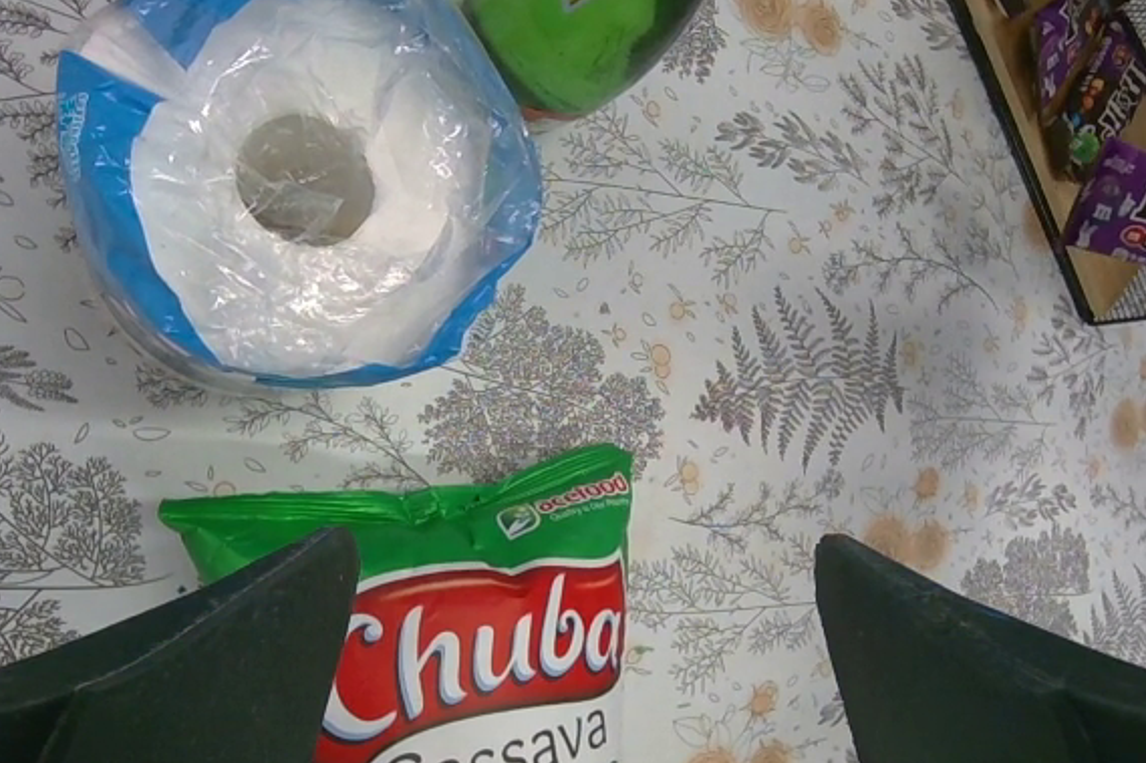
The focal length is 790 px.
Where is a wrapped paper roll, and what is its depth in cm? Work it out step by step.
Location: (295, 176)
Endpoints: (67, 174), (536, 174)
Size in pixels = 536 − 67 = 469 px
Actual size ≈ 10.6 cm
Depth = focal length × actual size / size in pixels = 790 × 10.6 / 469 = 17.9 cm
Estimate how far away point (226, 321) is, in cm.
17.2
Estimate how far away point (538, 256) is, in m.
0.351
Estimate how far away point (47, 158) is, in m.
0.260
